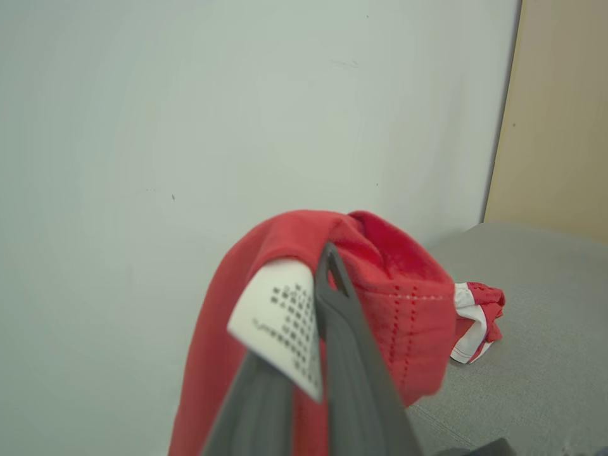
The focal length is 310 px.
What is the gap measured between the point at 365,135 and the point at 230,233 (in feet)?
1.429

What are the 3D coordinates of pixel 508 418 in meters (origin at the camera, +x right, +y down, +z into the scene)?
(0.278, 0.261, 0.411)

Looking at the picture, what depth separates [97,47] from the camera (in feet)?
1.274

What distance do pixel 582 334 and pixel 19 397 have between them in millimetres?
935

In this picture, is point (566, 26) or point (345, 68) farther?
point (566, 26)

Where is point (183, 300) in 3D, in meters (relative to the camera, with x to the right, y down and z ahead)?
(-0.218, 0.133, 0.570)

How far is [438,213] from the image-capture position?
1.181 metres

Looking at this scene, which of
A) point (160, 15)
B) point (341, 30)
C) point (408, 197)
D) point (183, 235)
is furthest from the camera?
point (408, 197)

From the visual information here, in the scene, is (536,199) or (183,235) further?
(536,199)

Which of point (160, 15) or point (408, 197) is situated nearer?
point (160, 15)

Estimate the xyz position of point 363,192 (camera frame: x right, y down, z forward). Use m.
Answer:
(0.166, -0.098, 0.850)

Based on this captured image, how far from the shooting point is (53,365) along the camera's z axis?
45.1cm

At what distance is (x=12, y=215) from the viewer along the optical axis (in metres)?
0.378

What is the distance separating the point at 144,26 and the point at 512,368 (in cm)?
74.8

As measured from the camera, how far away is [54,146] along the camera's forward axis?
15.32 inches

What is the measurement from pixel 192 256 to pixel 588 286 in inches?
35.77

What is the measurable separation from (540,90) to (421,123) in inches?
27.19

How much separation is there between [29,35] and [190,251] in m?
0.362

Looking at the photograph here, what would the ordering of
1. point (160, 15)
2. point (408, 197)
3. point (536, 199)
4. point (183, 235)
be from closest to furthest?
point (160, 15), point (183, 235), point (408, 197), point (536, 199)

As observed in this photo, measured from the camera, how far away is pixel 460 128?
1.135m

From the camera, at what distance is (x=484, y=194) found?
1.457 m

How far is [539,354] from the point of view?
507 millimetres

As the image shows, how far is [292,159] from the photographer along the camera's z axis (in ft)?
2.157
